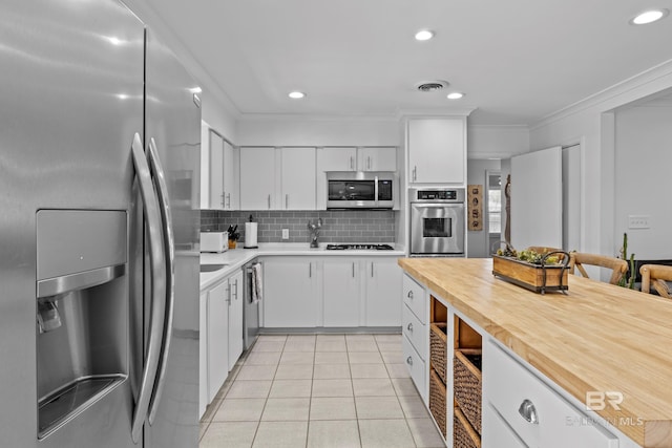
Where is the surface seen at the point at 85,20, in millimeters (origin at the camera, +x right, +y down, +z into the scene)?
(-445, -362, 707)

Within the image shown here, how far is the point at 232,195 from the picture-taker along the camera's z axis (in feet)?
14.7

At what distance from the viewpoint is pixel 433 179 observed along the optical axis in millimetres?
4422

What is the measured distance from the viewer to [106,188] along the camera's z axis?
0.76m

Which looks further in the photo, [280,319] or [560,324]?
[280,319]

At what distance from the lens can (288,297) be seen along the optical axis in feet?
14.2

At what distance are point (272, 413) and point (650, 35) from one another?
11.4 ft

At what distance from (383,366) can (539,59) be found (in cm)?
272

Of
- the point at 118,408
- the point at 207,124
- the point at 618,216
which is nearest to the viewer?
the point at 118,408

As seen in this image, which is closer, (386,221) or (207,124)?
(207,124)

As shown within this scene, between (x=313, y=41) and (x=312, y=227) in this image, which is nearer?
(x=313, y=41)

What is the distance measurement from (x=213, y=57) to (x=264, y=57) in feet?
1.20

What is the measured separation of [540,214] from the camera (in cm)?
457

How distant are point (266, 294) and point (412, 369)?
2057mm

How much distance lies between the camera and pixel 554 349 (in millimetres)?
1007

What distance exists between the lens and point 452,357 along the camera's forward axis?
1865mm

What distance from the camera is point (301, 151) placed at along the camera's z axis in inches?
184

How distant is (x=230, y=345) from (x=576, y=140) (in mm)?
3991

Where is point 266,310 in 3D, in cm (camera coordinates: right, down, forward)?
(-76, 94, 434)

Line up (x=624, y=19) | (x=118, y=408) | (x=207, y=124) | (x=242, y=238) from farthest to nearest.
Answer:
1. (x=242, y=238)
2. (x=207, y=124)
3. (x=624, y=19)
4. (x=118, y=408)

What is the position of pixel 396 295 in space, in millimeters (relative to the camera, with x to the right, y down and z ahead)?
(660, 780, 4348)

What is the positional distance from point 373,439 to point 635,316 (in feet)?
5.02

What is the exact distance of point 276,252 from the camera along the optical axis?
14.0 ft
